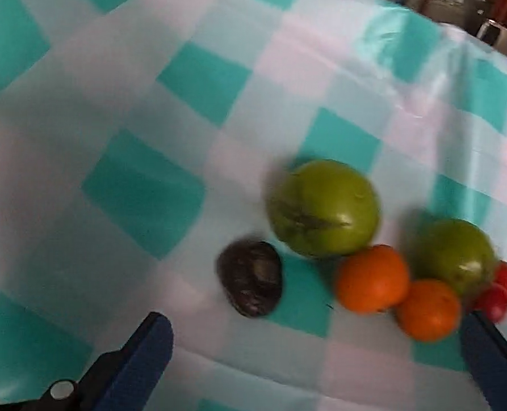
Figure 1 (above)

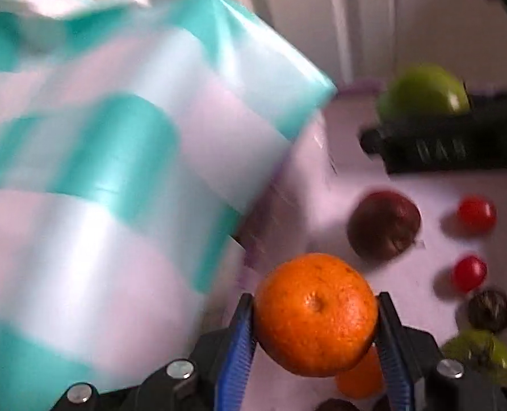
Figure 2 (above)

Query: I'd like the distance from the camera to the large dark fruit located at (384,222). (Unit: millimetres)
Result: 265
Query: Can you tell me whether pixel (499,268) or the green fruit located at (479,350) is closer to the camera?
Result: green fruit located at (479,350)
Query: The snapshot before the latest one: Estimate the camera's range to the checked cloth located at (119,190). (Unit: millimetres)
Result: 148
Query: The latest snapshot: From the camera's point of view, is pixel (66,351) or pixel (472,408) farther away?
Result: pixel (66,351)
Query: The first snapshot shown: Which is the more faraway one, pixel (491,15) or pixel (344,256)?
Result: pixel (491,15)
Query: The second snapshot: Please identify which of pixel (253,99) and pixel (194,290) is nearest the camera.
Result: pixel (194,290)
